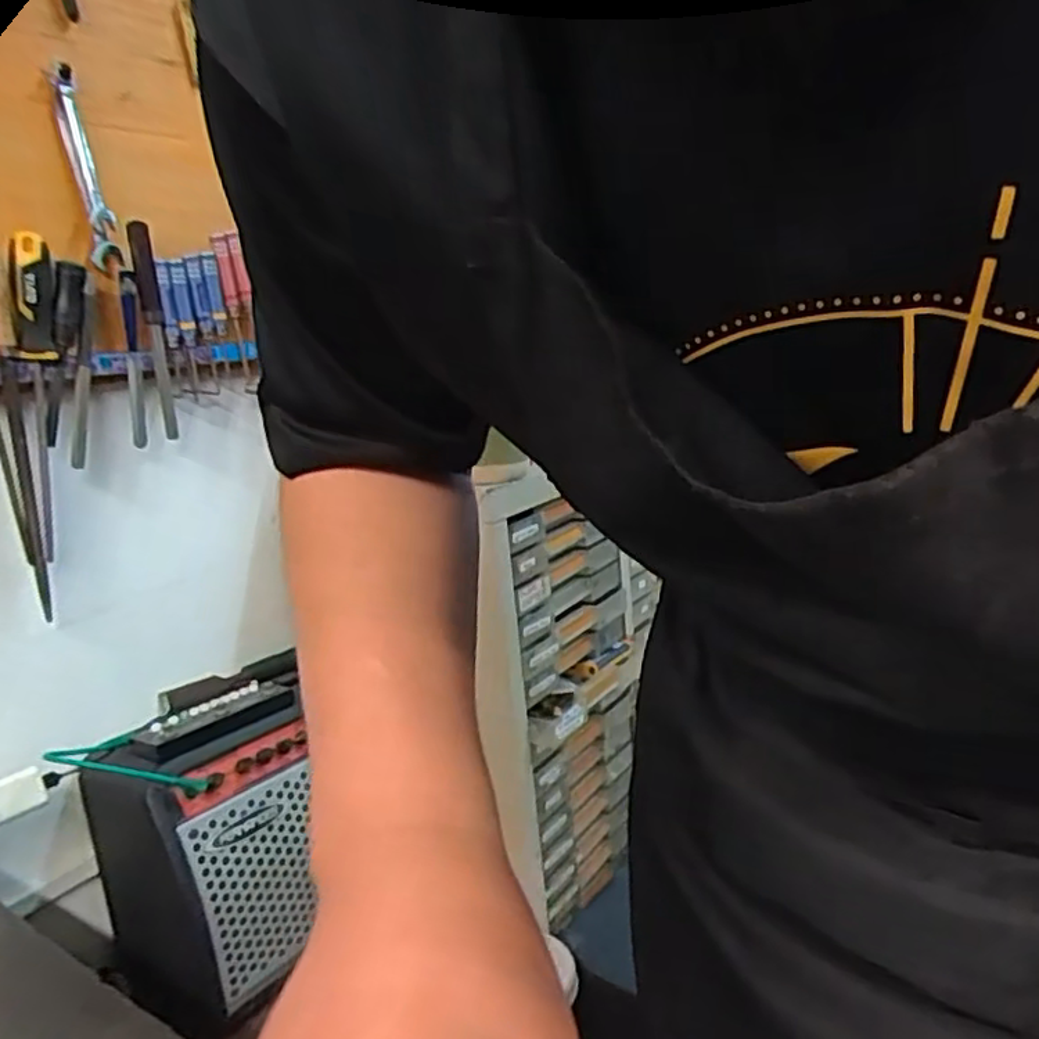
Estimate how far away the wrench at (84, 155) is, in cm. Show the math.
Opposite edges: (56, 64), (108, 270)
Physical size across the view ≈ 20.8 cm
Size in the image = √((108 − 56)² + (270 − 64)²) = 212 px
Focal length ≈ 810 px
Depth = focal length × physical size / size in the image = 810 × 20.8 / 212 = 79.5 cm
